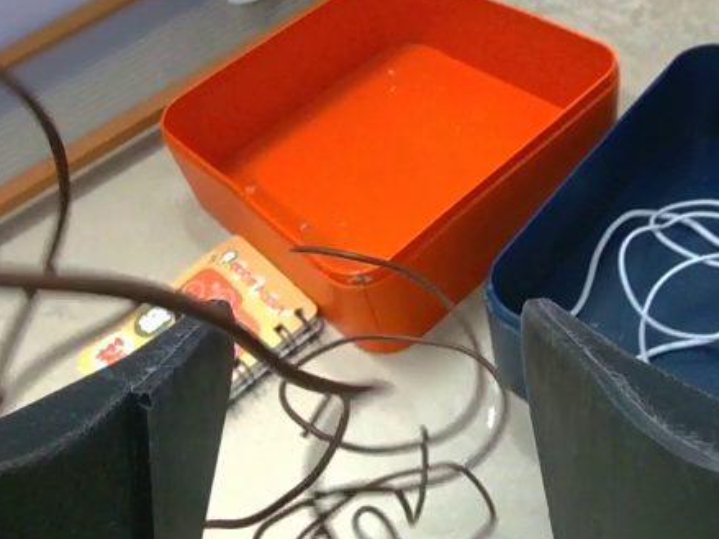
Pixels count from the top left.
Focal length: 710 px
Relative distance to fingertips: is the navy tray @ (690, 141) or the small orange notebook closer?
the small orange notebook

How far ahead of the fingertips is the orange tray @ (377, 138), measured along the gripper's pointing direction (inches)?
9.1 in

